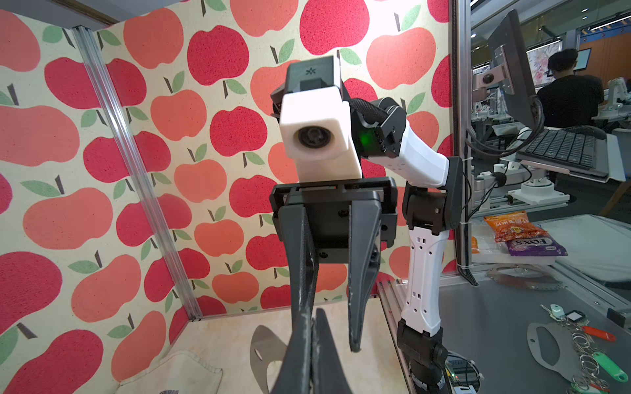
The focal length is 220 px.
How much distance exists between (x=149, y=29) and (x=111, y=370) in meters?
0.889

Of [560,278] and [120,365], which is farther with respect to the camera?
[560,278]

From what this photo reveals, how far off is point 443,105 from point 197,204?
84.5cm

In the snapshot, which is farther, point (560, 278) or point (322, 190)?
point (560, 278)

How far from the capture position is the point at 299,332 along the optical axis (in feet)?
0.254

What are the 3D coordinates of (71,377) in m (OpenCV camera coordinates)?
(-0.551, 0.399, 0.508)

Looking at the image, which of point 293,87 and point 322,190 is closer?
point 293,87

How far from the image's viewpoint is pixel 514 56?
1.519 feet

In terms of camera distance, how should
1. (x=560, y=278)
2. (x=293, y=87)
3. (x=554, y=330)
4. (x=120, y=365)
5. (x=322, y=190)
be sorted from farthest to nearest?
(x=560, y=278)
(x=120, y=365)
(x=554, y=330)
(x=322, y=190)
(x=293, y=87)

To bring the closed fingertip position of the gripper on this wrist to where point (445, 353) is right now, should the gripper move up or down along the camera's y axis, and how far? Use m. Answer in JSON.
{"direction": "down", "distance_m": 0.250}

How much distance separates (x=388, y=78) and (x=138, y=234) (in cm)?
90.6

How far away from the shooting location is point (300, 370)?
0.207 feet

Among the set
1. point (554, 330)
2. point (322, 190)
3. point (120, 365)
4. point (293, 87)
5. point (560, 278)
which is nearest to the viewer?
point (293, 87)

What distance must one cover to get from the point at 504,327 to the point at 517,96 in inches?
21.13

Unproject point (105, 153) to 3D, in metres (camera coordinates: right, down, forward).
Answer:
(-0.618, -0.111, 0.663)

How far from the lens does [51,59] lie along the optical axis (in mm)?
570

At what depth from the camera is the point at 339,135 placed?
0.122 meters

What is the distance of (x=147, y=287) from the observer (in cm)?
72.8

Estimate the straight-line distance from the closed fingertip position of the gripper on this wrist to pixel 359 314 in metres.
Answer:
0.039

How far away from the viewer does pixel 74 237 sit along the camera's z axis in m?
0.561

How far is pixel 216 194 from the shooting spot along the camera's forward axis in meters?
0.758

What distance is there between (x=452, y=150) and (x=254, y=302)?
0.860m

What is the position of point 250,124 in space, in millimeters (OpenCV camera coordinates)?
(-185, -199, 685)

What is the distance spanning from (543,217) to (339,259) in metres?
1.350

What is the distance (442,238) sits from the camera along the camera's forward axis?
41.9cm

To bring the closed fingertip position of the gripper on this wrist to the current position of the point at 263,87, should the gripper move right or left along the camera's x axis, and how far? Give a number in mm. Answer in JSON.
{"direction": "left", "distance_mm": 140}

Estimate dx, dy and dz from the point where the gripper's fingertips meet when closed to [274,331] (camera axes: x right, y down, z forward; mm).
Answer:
(-113, 363, 609)
